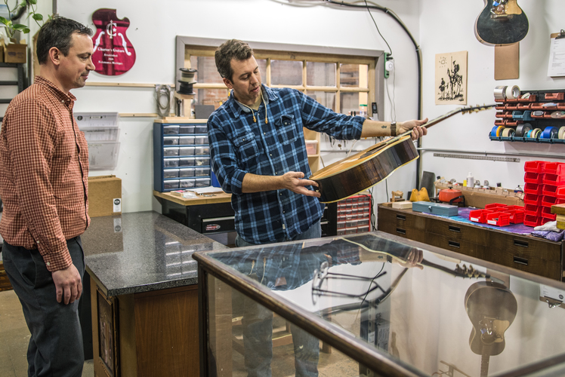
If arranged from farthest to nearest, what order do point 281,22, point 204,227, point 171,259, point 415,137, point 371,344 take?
point 281,22 → point 204,227 → point 171,259 → point 415,137 → point 371,344

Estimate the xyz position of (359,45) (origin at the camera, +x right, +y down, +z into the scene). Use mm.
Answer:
(797, -1488, 5047)

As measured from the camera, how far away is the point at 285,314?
109 centimetres

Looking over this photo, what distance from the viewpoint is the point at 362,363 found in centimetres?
88

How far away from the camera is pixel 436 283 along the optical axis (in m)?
1.42

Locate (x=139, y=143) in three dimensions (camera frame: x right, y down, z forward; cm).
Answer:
(-122, -38, 413)

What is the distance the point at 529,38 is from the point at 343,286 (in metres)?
3.60

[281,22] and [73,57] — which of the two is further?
[281,22]

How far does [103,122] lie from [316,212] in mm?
2435

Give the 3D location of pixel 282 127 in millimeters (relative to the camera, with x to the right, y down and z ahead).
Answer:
(-2, -278, 2217)

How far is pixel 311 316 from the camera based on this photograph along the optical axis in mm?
1045

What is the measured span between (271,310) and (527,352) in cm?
57

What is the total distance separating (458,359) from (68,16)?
3.78 metres

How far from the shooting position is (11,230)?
172 centimetres

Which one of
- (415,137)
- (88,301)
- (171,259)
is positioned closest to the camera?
(415,137)

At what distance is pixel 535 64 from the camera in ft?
13.1

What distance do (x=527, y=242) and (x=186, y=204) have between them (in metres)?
2.40

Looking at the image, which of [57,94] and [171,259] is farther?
[171,259]

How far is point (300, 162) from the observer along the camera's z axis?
2234 millimetres

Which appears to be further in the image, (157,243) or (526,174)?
(526,174)

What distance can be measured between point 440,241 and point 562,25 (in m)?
1.94

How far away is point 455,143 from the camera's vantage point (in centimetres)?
485

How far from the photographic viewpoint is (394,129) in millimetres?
2158
